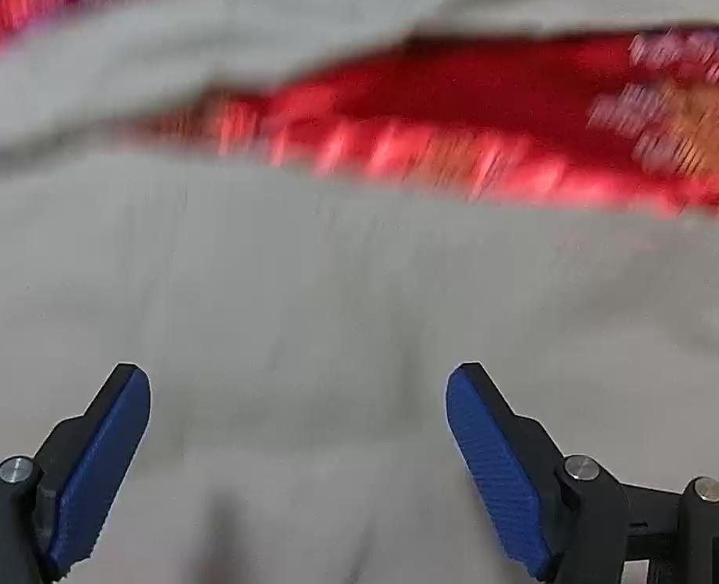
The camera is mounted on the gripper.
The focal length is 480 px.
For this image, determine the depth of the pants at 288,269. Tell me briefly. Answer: Around 17.8 centimetres.
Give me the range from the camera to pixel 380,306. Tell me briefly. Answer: Depth: 16.5 centimetres.
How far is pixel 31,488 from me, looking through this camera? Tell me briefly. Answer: Looks like 6.0 centimetres.
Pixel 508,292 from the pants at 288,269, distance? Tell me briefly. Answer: 8.0 centimetres
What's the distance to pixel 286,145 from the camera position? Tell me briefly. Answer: Maybe 22.2 centimetres.
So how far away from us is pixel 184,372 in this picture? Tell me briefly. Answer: 15.9 centimetres.
